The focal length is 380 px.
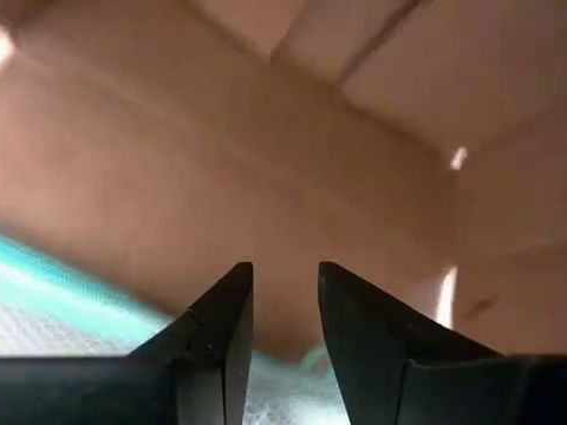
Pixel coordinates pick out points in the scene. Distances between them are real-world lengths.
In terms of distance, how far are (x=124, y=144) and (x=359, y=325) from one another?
6.07 inches

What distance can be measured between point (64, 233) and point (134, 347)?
0.195 ft

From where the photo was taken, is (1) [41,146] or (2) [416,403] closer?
(2) [416,403]

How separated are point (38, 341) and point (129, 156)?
9.2 centimetres

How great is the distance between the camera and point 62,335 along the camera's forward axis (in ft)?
0.500

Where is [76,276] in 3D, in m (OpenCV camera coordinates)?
(-0.091, 0.028, 0.161)

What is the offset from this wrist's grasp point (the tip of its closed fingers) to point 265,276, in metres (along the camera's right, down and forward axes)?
(-0.012, 0.013, 0.089)

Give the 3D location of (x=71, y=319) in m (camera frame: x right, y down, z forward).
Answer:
(-0.091, 0.046, 0.156)

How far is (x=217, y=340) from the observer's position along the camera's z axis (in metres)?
0.062

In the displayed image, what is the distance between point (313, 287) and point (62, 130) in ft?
0.490

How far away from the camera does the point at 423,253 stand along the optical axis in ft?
0.818

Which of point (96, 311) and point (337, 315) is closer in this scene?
point (337, 315)

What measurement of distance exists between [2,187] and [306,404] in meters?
0.173

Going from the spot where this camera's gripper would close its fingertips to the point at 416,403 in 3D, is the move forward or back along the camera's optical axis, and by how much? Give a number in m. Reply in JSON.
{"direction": "back", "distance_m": 0.052}

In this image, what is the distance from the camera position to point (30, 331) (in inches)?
5.83

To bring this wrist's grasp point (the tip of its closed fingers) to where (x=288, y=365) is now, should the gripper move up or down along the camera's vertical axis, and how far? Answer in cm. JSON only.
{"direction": "down", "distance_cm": 5.6}

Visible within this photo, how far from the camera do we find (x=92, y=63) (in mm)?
189

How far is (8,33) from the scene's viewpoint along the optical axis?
17.4 centimetres

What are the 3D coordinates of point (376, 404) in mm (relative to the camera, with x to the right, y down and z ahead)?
(17, 35, 71)

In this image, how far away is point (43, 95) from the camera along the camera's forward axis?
0.174 m

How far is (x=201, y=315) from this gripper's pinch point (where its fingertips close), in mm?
43

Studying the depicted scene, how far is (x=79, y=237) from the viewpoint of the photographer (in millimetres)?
165

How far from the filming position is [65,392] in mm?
34

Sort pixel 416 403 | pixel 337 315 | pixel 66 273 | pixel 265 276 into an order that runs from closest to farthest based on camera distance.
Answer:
pixel 416 403 → pixel 337 315 → pixel 66 273 → pixel 265 276

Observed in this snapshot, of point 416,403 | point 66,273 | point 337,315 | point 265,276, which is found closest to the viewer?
point 416,403

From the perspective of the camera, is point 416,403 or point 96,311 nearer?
point 416,403
